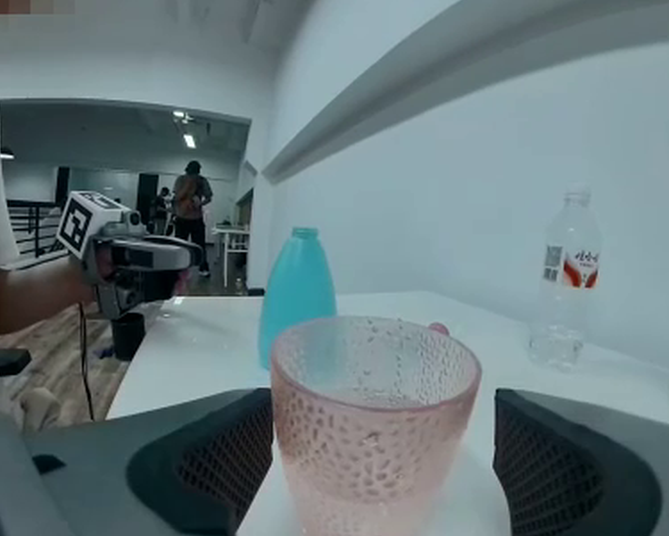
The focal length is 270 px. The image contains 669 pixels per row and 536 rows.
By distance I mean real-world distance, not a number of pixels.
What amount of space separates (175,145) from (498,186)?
18.597 feet

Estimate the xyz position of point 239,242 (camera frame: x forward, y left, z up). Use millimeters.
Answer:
(4026, 1430, 382)

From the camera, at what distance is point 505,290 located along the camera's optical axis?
537mm

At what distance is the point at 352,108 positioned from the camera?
1.19m

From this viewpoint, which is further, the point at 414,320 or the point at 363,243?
the point at 363,243

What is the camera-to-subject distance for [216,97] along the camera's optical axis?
3052mm

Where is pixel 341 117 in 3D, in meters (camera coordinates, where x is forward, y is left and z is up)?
(1.324, -0.021, 0.801)

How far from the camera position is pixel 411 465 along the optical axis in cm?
7.6

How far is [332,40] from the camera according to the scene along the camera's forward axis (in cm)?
122.5

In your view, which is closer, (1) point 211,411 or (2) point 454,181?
(1) point 211,411

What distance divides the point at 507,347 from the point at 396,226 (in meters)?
0.67

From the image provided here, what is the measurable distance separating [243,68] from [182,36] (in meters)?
0.93

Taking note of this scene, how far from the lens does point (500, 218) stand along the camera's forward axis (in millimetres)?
553

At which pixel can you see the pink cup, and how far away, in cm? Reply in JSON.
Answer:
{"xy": [377, 424], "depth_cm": 7.4}

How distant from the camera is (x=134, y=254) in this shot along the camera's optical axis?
0.978 feet

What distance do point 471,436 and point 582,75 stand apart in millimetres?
670

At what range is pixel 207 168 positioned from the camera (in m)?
4.79

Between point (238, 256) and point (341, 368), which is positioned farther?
point (238, 256)
